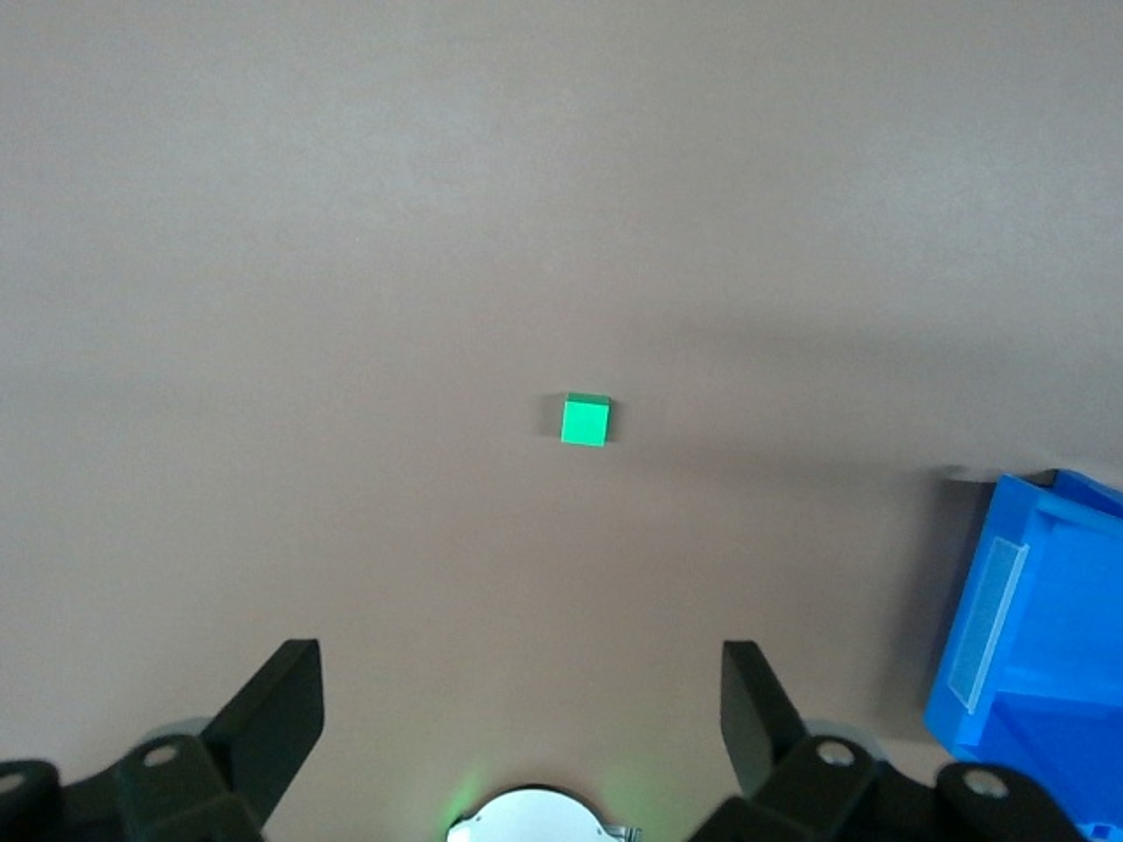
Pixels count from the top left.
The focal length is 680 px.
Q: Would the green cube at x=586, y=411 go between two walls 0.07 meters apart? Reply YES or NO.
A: YES
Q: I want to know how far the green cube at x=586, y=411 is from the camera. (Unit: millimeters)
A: around 551 millimeters
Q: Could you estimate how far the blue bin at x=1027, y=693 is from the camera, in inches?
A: around 24.0 inches
